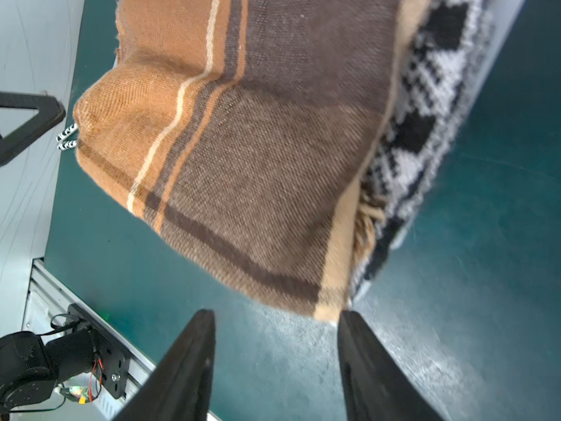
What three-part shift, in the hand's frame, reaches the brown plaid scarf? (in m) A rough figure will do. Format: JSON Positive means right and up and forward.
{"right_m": -0.02, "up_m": 0.04, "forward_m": 0.10}
